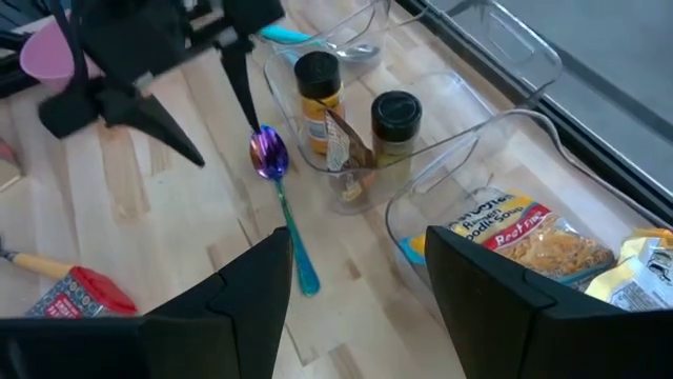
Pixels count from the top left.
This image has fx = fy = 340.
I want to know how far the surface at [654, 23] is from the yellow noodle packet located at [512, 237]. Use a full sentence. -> The distance separating the surface at [654, 23] and the yellow noodle packet located at [512, 237] is roughly 2200 mm.
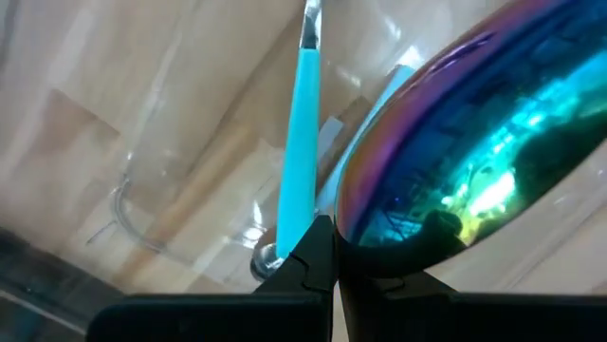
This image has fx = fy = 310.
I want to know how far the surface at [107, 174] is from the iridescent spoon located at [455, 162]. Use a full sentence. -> The distance separating the surface at [107, 174] and the iridescent spoon located at [455, 162] is roughly 189 mm.
